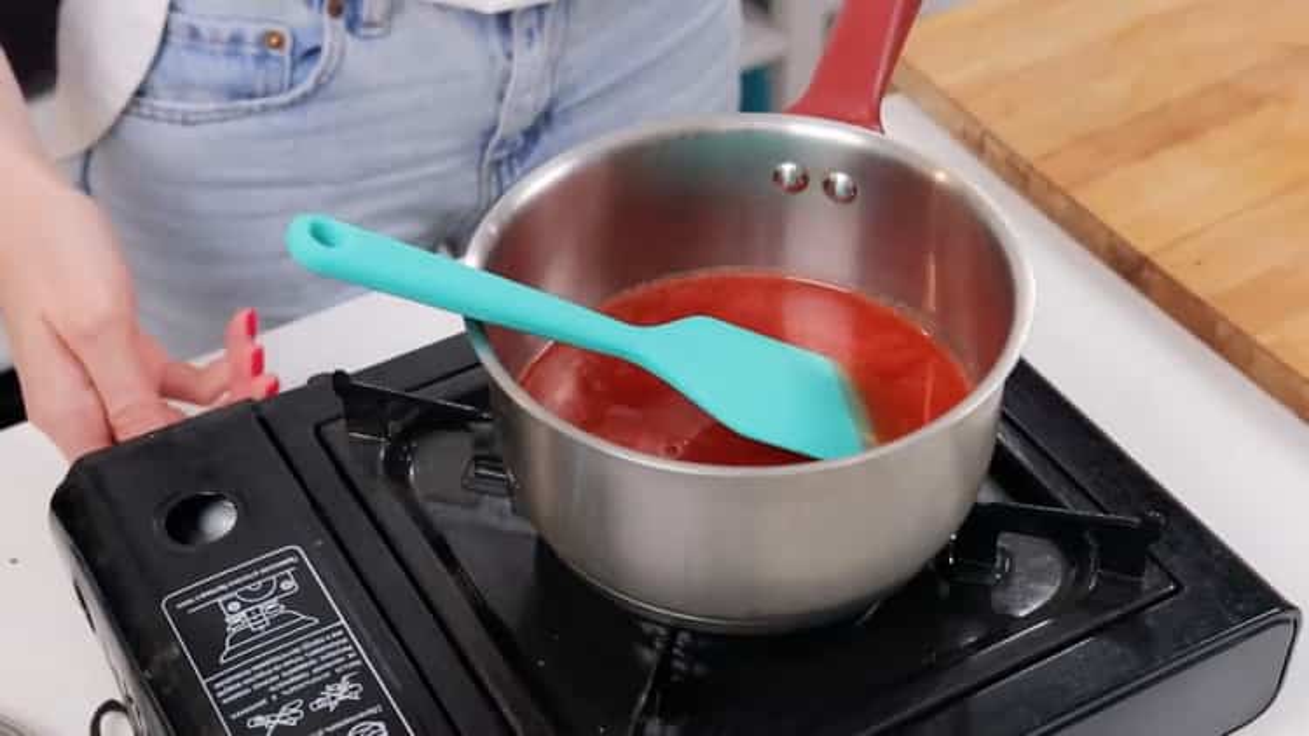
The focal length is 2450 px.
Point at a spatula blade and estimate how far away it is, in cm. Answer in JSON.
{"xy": [761, 386], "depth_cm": 91.4}
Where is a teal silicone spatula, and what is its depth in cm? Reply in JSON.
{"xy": [664, 351], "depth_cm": 90.0}
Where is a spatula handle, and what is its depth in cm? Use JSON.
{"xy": [451, 285], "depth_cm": 85.6}
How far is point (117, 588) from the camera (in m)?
0.950
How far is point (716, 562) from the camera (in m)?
0.861
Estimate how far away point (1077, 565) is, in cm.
96.2
